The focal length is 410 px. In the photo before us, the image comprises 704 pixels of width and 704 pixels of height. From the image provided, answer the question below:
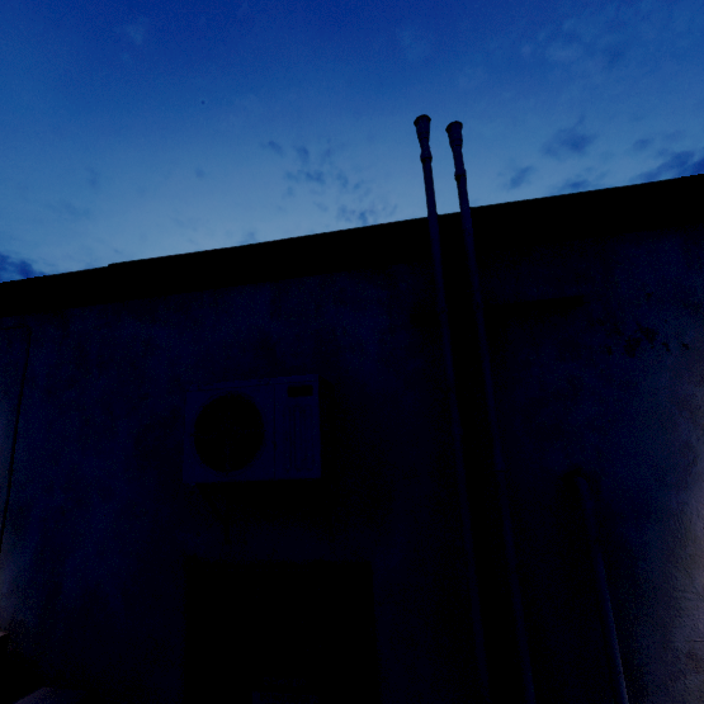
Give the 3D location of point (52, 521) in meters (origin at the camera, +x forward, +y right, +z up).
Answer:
(2.72, -2.04, -1.16)

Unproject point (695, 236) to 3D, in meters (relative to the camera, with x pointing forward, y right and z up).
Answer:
(2.37, 1.96, 0.66)

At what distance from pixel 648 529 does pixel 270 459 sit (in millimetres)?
1966

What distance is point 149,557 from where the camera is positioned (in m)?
2.54

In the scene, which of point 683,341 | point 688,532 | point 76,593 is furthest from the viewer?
point 76,593

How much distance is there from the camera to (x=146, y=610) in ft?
8.08

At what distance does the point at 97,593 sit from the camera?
255 cm

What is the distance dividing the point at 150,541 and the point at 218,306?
1597mm

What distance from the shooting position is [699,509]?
206 cm

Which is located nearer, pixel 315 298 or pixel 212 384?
pixel 212 384

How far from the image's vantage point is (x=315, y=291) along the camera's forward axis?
274cm

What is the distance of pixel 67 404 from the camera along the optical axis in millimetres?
2908

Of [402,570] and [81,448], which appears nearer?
[402,570]

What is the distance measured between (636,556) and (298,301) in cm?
237

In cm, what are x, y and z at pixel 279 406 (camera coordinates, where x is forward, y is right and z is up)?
(216, -39, -29)

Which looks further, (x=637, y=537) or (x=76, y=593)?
(x=76, y=593)

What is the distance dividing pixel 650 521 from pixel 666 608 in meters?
0.40

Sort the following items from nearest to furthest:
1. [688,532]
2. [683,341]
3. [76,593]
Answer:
1. [688,532]
2. [683,341]
3. [76,593]

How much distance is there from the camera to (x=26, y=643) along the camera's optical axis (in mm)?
2560

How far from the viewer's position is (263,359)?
2699mm

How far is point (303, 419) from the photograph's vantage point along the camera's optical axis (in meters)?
2.12

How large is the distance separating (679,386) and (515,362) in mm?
830

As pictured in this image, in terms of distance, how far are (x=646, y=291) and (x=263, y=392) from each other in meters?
2.24
